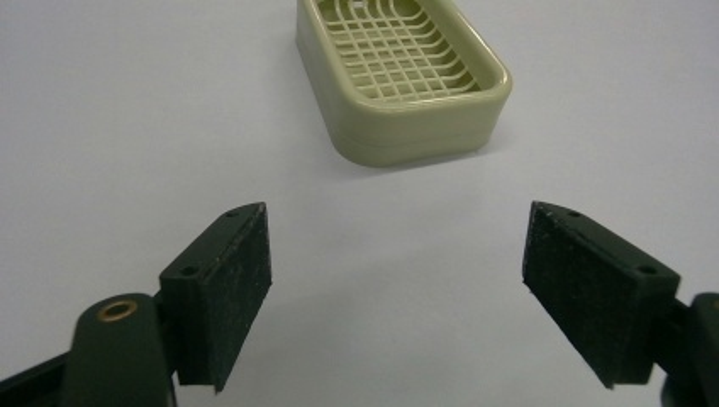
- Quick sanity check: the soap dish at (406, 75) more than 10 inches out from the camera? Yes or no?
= No.
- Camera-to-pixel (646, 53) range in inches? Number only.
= 10.3
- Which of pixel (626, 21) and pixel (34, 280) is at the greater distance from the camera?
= pixel (626, 21)
